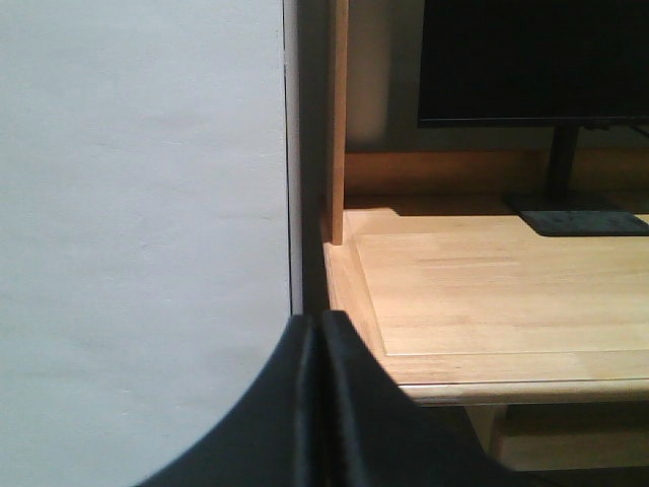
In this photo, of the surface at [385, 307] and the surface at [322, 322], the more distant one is the surface at [385, 307].
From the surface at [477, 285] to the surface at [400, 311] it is 11.7 centimeters.
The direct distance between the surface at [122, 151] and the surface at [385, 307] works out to 39.3 centimeters.
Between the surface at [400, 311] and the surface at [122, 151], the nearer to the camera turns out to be the surface at [400, 311].
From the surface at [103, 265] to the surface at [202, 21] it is 36.4 centimeters.
